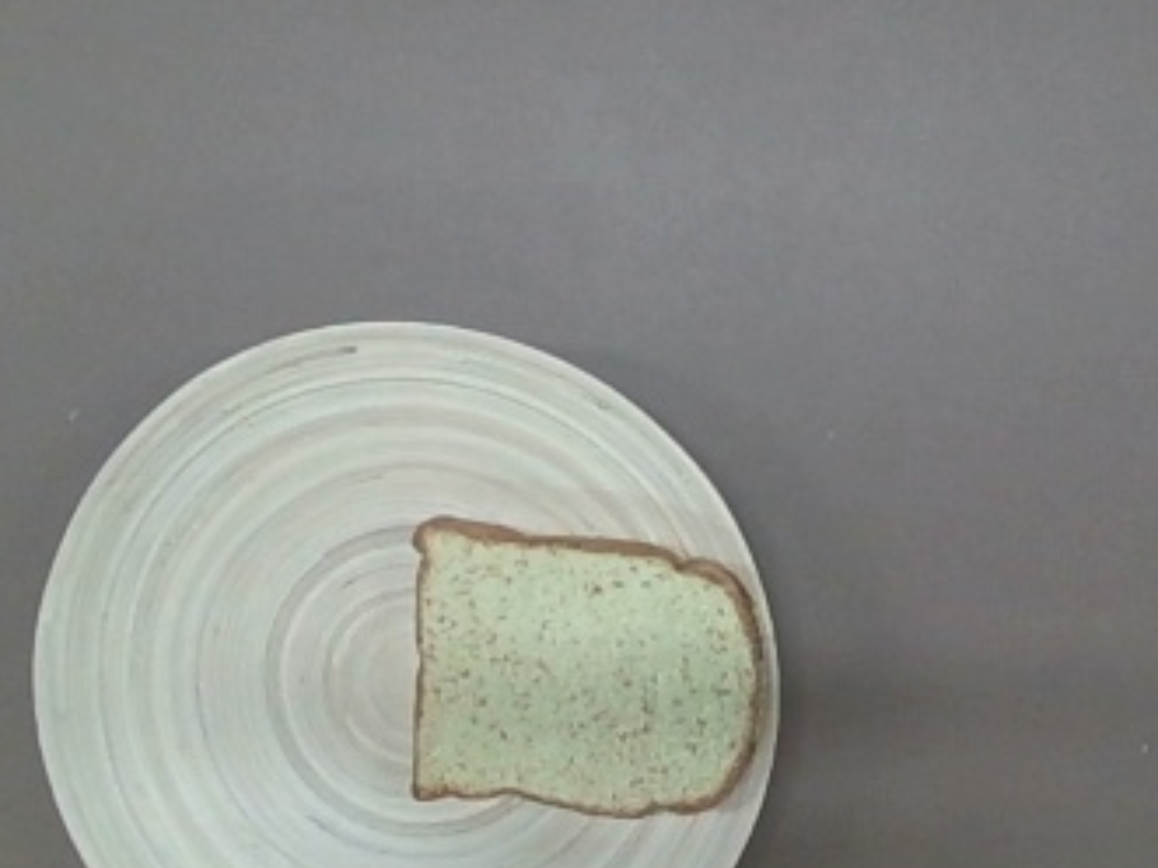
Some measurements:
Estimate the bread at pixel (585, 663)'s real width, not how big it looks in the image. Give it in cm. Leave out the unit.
14.0

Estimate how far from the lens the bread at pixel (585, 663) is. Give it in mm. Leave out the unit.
535

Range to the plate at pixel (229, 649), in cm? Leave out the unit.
56.6

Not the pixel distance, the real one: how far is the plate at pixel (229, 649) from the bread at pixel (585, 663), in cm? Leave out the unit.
15.4

